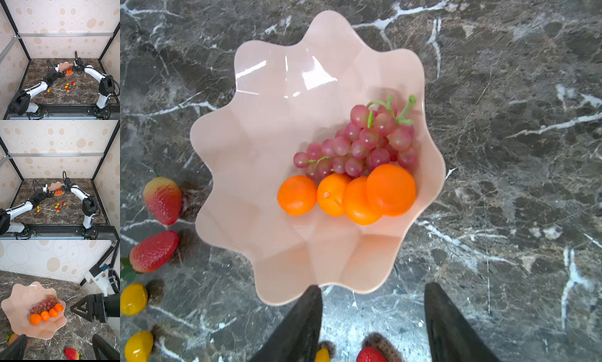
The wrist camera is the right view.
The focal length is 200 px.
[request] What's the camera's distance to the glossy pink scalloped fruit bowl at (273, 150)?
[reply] About 258 mm.
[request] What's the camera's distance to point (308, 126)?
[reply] About 256 mm.
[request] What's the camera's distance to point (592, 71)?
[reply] About 190 mm.
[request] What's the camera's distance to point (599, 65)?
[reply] About 189 mm.
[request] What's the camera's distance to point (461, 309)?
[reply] About 204 mm.
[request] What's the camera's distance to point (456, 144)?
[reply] About 218 mm.
